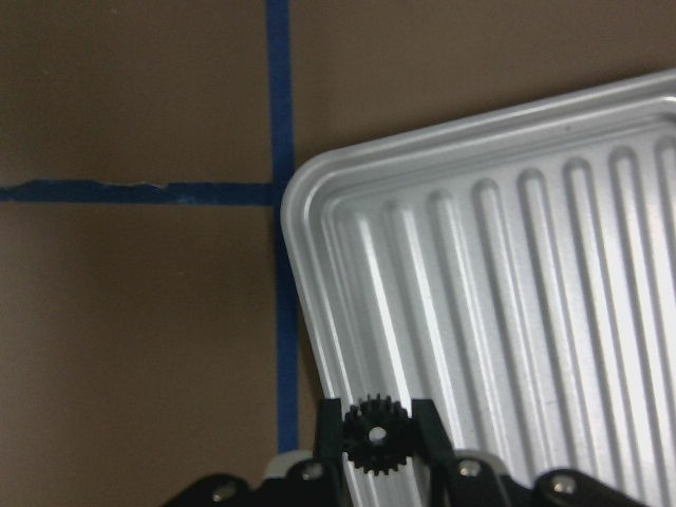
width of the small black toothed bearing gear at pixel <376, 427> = 19 mm
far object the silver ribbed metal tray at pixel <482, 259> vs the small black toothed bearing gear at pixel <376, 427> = the silver ribbed metal tray
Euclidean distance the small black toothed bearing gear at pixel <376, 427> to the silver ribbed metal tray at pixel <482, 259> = 109 mm
